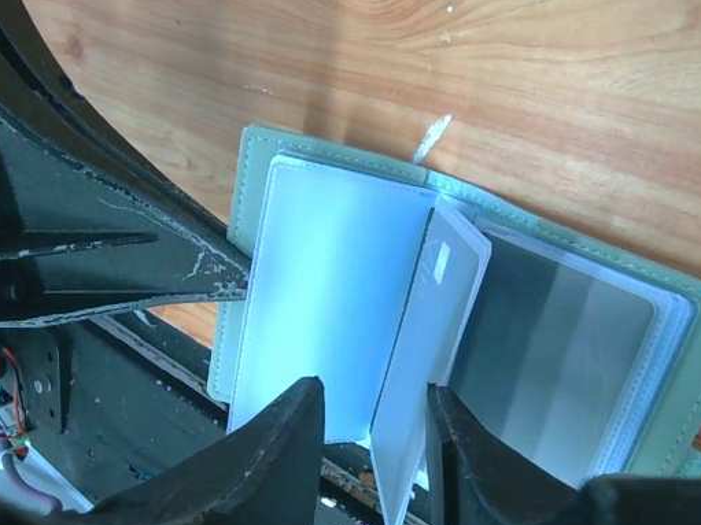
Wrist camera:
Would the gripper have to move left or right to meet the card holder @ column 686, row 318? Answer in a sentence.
Horizontally, the card holder @ column 686, row 318 is offset from the gripper to the right.
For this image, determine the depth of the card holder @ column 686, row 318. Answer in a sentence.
The distance between the lens and the card holder @ column 686, row 318 is 14.6 cm.
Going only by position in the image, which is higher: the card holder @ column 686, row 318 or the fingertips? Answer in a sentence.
In the image, the card holder @ column 686, row 318 appears higher than the fingertips.
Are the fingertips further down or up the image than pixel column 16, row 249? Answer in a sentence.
In the image, the fingertips appear further down.
